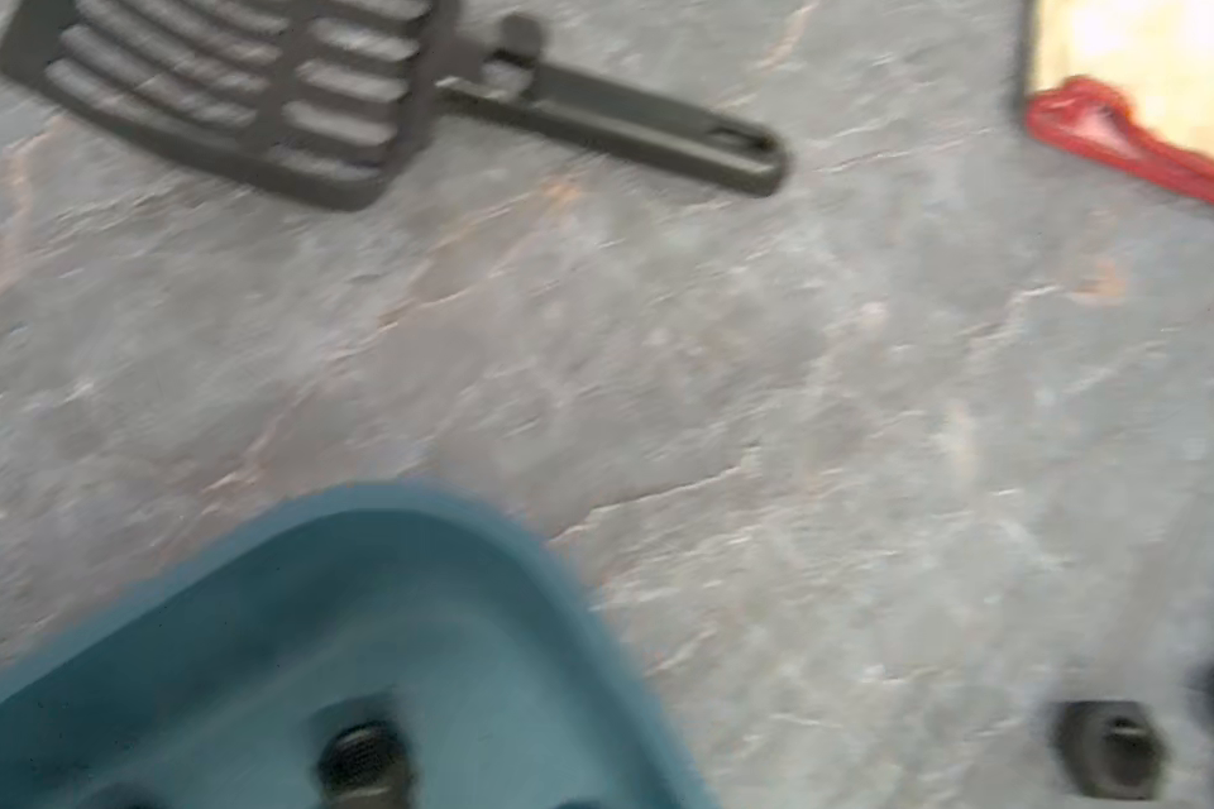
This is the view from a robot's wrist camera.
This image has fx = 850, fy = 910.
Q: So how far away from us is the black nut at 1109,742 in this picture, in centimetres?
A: 23.1
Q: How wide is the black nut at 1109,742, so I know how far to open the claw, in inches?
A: 1.1
